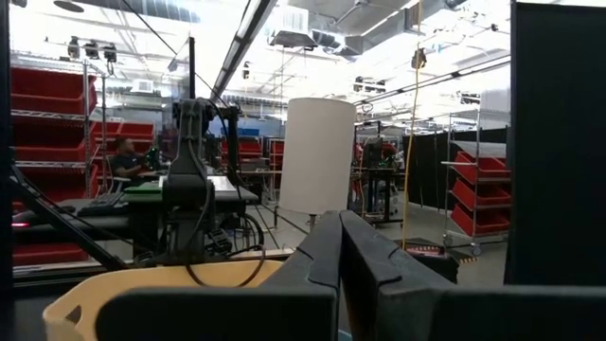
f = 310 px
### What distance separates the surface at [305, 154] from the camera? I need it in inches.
24.2 inches.

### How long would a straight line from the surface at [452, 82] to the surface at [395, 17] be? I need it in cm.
157.3 centimeters.

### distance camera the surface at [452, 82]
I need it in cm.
461.4 centimeters.

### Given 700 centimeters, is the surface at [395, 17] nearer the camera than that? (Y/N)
Y.

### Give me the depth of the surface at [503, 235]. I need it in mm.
3299 millimeters.

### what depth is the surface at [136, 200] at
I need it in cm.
95.1 centimeters.

